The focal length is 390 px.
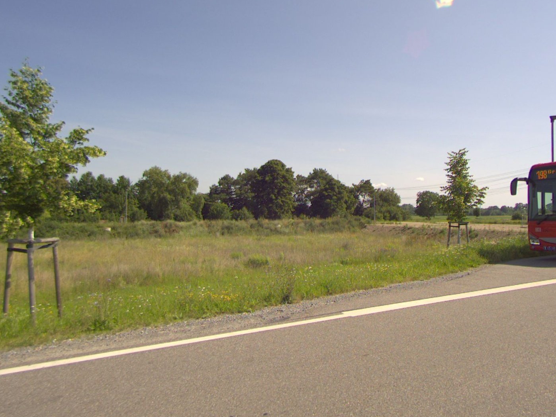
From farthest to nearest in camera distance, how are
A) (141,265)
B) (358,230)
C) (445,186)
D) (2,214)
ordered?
(358,230) → (141,265) → (445,186) → (2,214)

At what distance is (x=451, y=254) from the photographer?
1103 cm

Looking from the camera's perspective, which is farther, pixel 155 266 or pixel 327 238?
pixel 327 238

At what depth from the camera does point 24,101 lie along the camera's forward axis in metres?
6.25

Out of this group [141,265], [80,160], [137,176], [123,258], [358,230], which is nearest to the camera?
[80,160]

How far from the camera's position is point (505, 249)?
505 inches

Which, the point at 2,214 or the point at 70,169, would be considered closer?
the point at 2,214

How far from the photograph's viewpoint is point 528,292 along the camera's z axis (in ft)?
22.0

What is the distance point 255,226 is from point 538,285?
1952 inches

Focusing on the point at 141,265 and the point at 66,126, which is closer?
the point at 66,126

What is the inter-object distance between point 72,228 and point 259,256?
29047mm

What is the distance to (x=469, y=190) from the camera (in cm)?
1527

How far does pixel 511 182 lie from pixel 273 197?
68.0 metres

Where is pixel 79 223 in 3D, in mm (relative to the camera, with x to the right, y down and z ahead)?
(-23178, 1664, 46043)

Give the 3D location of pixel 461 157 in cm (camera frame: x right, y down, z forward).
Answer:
(731, -194, 1549)

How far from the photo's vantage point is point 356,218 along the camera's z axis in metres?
66.3

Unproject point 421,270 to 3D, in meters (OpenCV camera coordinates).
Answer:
(3.54, 1.46, 9.66)

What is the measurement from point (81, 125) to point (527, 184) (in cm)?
1307

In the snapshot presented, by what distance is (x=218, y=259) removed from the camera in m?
25.3

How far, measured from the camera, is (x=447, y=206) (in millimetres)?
15718

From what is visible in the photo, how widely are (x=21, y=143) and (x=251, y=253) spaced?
69.3ft

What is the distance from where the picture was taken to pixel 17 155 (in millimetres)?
5634

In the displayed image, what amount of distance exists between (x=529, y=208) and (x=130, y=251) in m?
25.7
